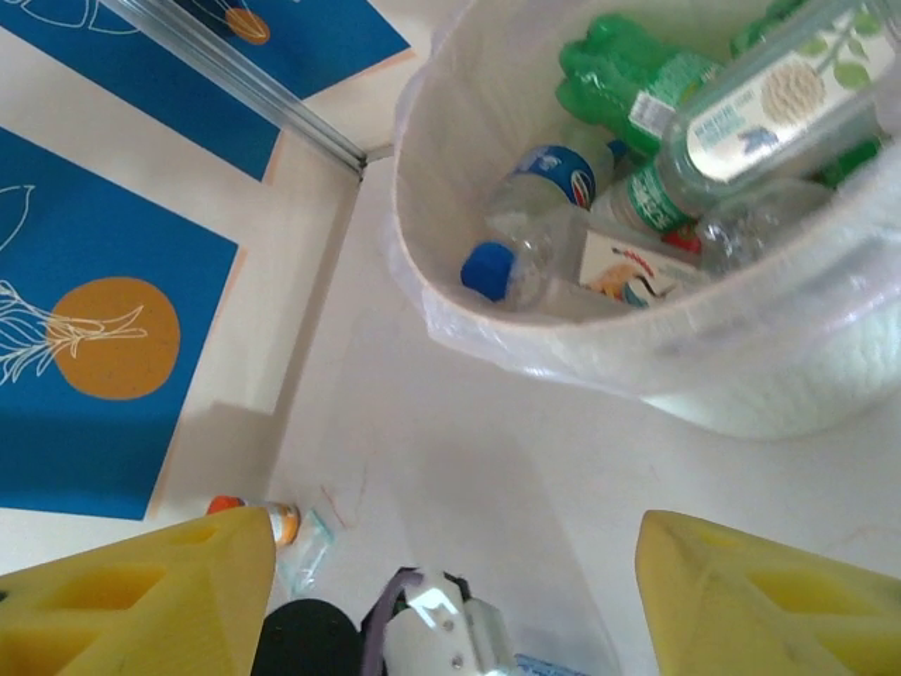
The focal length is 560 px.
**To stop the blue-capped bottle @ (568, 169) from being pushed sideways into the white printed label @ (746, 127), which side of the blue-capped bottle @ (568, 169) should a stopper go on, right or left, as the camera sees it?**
Right

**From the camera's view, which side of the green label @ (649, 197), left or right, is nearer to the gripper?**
Left

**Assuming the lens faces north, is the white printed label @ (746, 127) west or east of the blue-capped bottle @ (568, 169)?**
East

